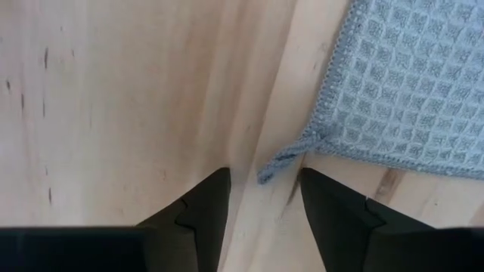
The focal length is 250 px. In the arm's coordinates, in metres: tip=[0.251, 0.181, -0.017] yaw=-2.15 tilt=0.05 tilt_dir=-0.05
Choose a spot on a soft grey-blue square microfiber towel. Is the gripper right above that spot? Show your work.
Soft grey-blue square microfiber towel: pixel (397, 117)
Spot straight below the gripper: (266, 180)
Error right in the image ≈ 0.052 m
Error up in the image ≈ 0.029 m
Image right, in the arm's axes = (cos(yaw), sin(yaw)) = (cos(-2.15), sin(-2.15)) = (-0.547, -0.837)
Image up, in the arm's axes = (-sin(yaw), cos(yaw)) = (0.837, -0.547)
Move = error right × image right + error up × image up = 0.052 × (-0.547, -0.837) + 0.029 × (0.837, -0.547) = (-0.004, -0.059) m
Goal = tip + move = (0.251, 0.181) + (-0.004, -0.059) = (0.247, 0.122) m
Distance to move = √((-0.004)² + (-0.059)²) = 0.059 m
Lined up (within 0.02 m)? 0.059 ≥ 0.02, so no
